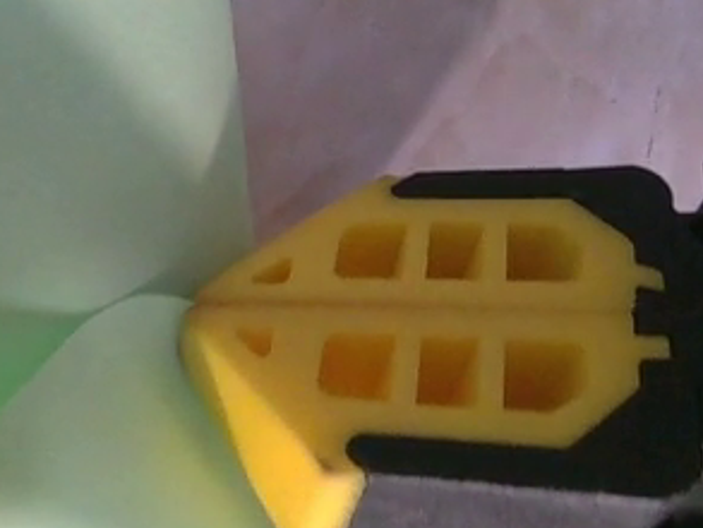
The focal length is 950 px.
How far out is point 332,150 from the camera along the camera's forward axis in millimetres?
166

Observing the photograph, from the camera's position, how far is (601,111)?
0.835ft

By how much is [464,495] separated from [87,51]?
0.073 m

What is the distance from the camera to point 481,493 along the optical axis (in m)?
0.110

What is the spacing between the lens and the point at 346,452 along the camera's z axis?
0.115 metres

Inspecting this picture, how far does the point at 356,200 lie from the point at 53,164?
0.151 feet

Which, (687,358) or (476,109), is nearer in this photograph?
(687,358)

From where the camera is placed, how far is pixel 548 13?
0.220 metres

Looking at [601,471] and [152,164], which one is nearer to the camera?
[601,471]

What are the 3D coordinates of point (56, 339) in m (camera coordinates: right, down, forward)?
(-0.040, 0.010, 0.125)

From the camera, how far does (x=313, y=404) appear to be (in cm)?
12.1

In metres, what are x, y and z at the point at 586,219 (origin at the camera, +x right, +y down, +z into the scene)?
(0.032, -0.006, 0.135)

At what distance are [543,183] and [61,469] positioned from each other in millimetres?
80

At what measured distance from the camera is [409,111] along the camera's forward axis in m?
0.182

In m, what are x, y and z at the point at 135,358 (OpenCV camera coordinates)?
(-0.031, 0.014, 0.134)

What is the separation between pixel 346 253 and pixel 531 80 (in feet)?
0.321

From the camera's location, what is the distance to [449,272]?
14.1cm

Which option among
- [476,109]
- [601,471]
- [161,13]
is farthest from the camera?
[476,109]

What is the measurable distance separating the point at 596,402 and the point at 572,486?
0.012 meters

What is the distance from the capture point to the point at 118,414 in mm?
133

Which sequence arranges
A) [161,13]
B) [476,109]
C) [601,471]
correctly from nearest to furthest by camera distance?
1. [601,471]
2. [161,13]
3. [476,109]

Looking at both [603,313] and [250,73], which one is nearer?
[603,313]
